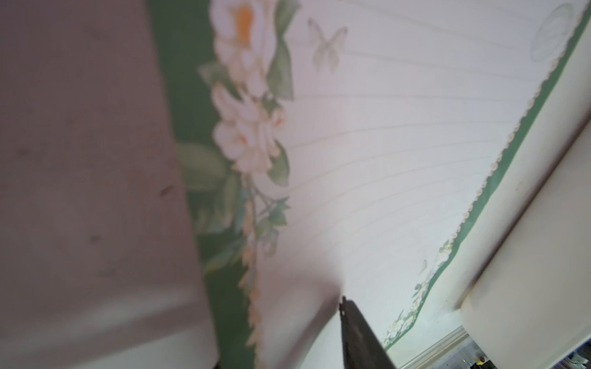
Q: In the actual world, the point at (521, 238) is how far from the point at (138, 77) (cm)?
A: Close to 26.9 centimeters.
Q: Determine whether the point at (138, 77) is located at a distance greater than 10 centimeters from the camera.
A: No
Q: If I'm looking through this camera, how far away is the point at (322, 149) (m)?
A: Approximately 0.063 meters.
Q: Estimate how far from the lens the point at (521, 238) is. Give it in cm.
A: Roughly 18.5 centimeters from the viewpoint.
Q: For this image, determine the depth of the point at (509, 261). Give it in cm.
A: Roughly 19.4 centimeters from the viewpoint.
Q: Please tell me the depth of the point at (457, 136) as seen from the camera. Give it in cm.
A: The depth is 9.0 centimeters.
